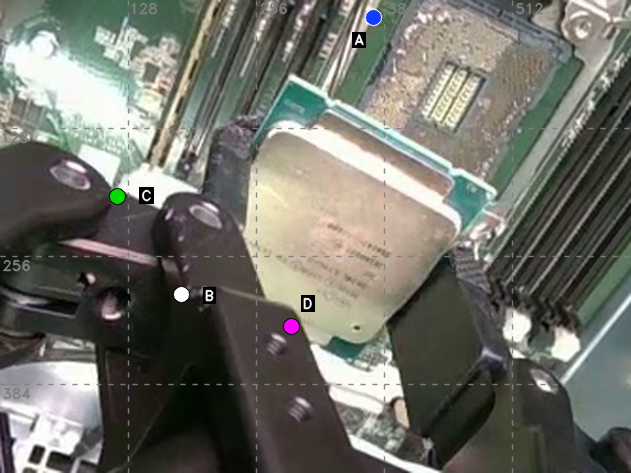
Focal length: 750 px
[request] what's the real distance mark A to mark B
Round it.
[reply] roughly 15 cm
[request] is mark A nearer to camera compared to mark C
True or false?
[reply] false
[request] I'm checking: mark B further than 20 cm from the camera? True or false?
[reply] false
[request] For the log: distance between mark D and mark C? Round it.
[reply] roughly 4 cm
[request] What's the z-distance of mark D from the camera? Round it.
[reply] roughly 9 cm
